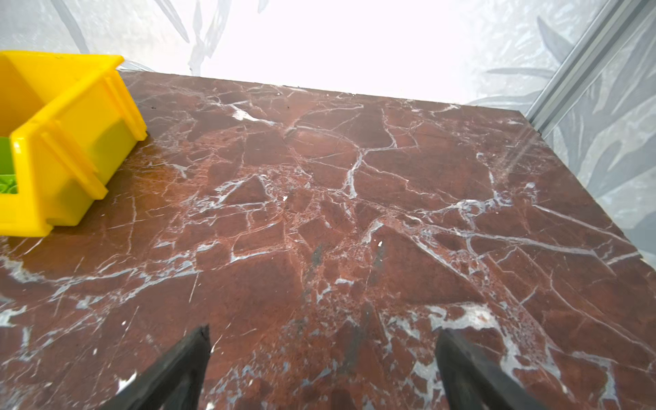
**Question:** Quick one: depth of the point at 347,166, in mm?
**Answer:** Roughly 272 millimetres.

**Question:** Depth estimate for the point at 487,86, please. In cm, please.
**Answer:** Roughly 37.9 centimetres.

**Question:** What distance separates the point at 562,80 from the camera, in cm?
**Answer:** Roughly 34.7 centimetres.

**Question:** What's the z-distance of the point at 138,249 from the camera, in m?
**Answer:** Roughly 0.194 metres.

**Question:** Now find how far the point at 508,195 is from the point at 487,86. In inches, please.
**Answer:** Roughly 8.8 inches.

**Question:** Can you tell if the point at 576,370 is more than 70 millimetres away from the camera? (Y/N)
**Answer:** Y.

